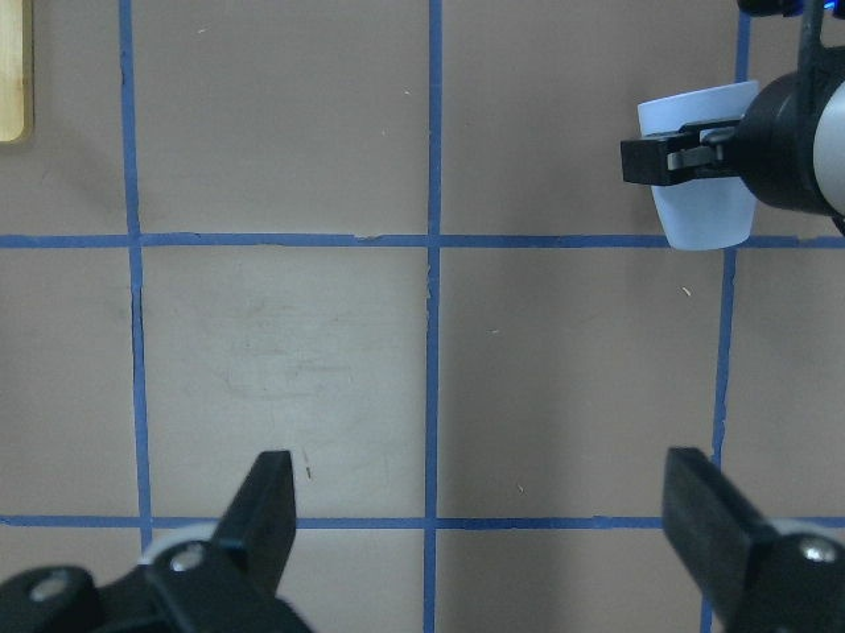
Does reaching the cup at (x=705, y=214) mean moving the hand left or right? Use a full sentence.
Relative to the end effector, the cup at (x=705, y=214) falls on the right.
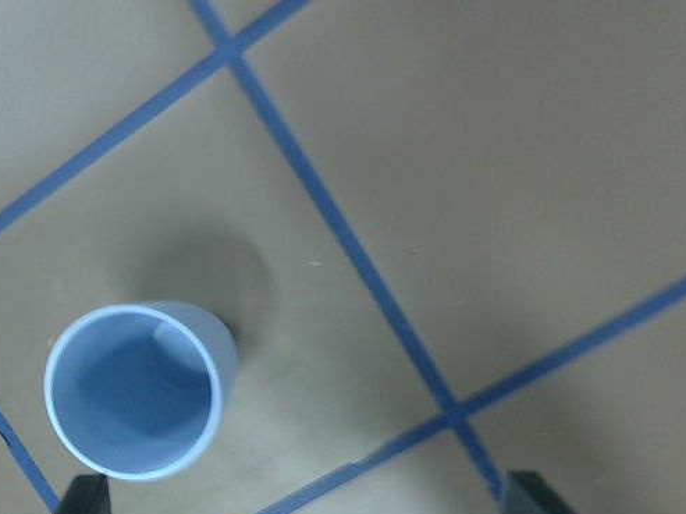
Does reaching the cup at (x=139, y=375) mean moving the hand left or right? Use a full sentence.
Relative to the end effector, the cup at (x=139, y=375) falls on the left.
